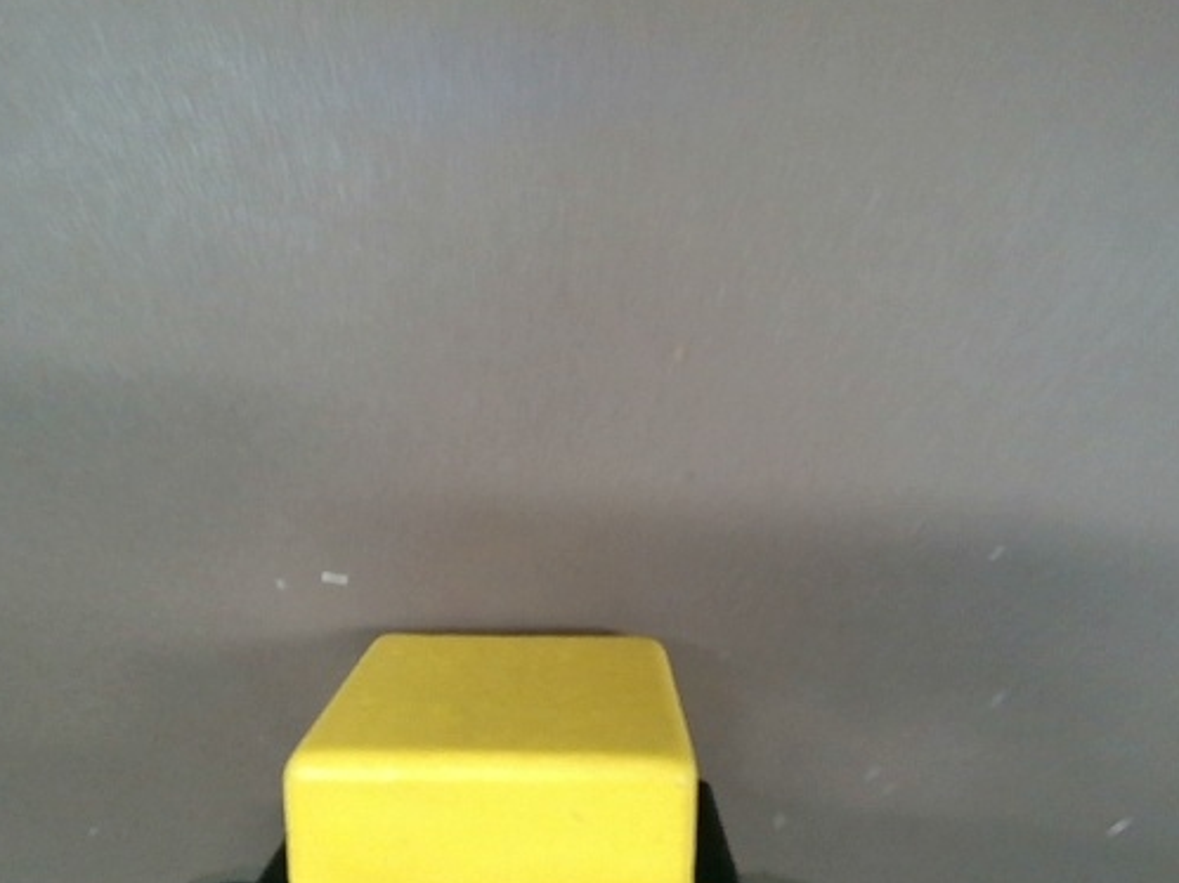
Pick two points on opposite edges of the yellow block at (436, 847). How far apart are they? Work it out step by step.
Actual size ≈ 4.9 cm
Opposite edges: (288, 846), (692, 851)
Apparent size = √((692 - 288)² + (851 - 846)²) = 404 px
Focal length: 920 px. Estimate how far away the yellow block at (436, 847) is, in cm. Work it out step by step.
Depth = focal length × actual size / apparent size = 920 × 4.9 / 404 = 11.2 cm
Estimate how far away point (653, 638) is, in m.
0.162
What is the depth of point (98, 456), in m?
0.155
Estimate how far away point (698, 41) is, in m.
0.147
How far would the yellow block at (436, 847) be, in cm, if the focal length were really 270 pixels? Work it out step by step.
Depth = focal length × actual size / apparent size = 270 × 4.9 / 404 = 3.3 cm
